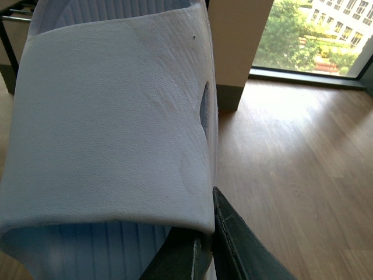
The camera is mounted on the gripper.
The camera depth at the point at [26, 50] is 87 mm.
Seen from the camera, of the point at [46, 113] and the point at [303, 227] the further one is the point at [303, 227].
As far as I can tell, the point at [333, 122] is 1025 mm from the camera.
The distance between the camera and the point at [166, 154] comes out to 70 mm.
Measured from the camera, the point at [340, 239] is 597 mm away.
